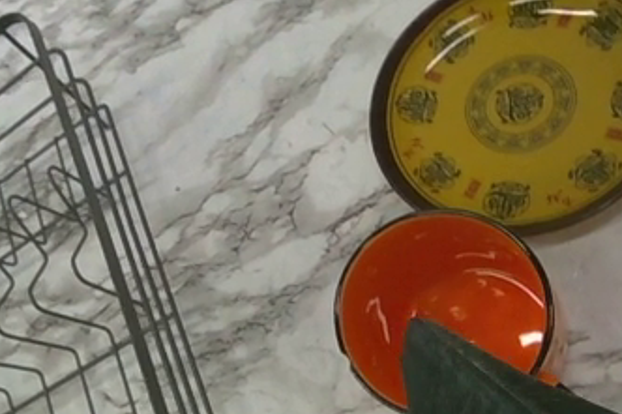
- Starting at the middle of the photo, does the path to the yellow plate at pixel (527,103) head away from or towards the left border?
= away from
- If the yellow plate at pixel (527,103) slid sideways at a constant speed, which way, left or right, would get it out of the photo later?
= left
- Would the orange mug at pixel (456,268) sit on the right once the photo is rotated through 180 degrees?
= no
- Suppose the robot wants the orange mug dead centre in its view. Should it rotate the camera right or left?
= right
